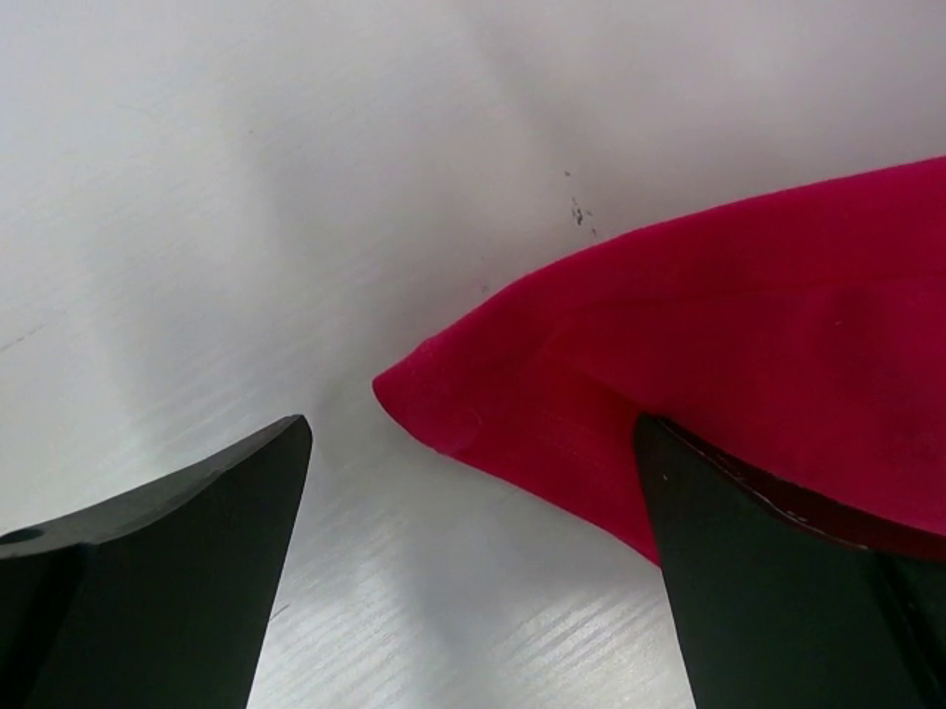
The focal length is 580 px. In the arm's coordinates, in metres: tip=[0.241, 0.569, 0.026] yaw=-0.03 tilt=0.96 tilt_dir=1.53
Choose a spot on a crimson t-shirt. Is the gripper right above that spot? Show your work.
Crimson t-shirt: pixel (739, 340)
Where the gripper would land: (469, 430)
Error right in the image ≈ 0.068 m
Error up in the image ≈ 0.022 m
Image right, in the arm's axes = (cos(yaw), sin(yaw)) = (cos(-0.03), sin(-0.03)) = (1.000, -0.030)
Image up, in the arm's axes = (-sin(yaw), cos(yaw)) = (0.030, 1.000)
Move = error right · image right + error up · image up = 0.068 · (1.000, -0.030) + 0.022 · (0.030, 1.000) = (0.069, 0.020) m
Goal = tip + move = (0.241, 0.569) + (0.069, 0.020) = (0.310, 0.589) m
Length of the move = √(0.069² + 0.020²) = 0.072 m
Lined up (within 0.02 m)? 0.072 ≥ 0.02, so no
